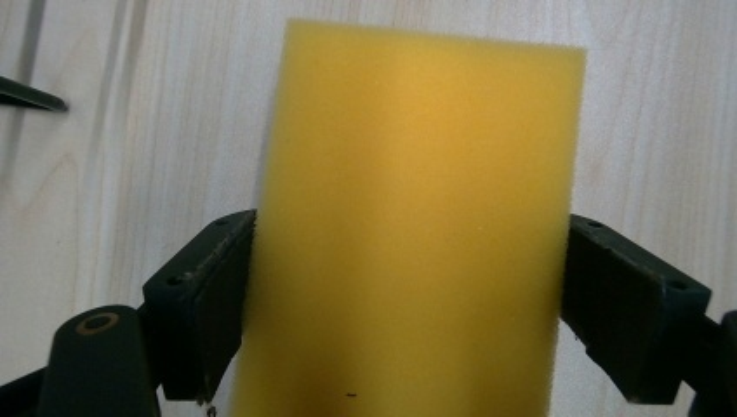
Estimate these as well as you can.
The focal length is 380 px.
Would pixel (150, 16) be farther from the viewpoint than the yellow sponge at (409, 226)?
yes
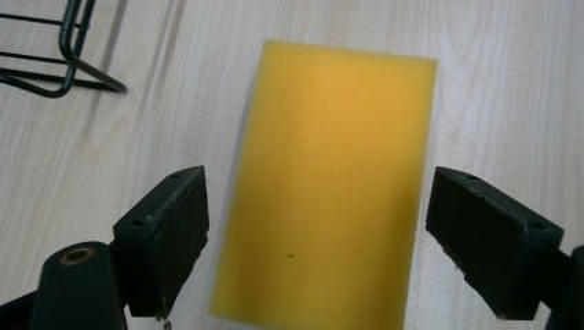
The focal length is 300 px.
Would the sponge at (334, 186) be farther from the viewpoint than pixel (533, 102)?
no
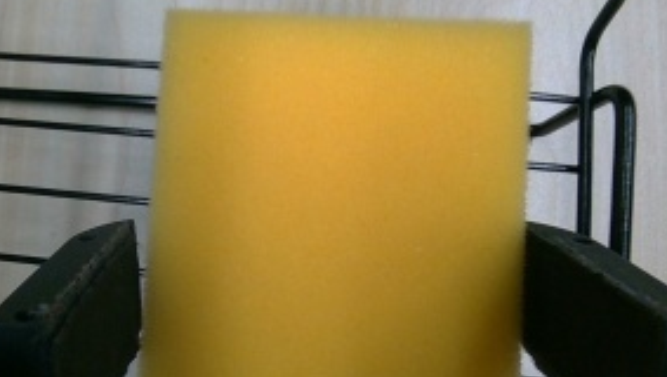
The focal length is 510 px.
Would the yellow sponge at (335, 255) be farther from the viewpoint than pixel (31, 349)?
yes
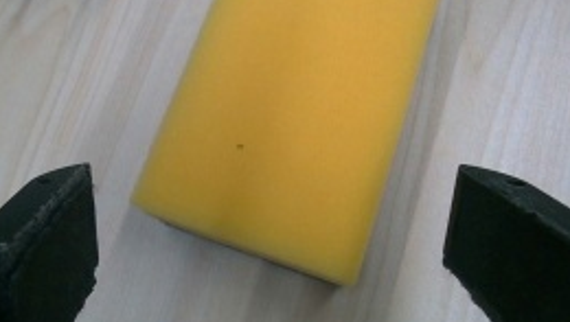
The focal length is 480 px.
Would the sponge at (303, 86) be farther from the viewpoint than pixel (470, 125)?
no
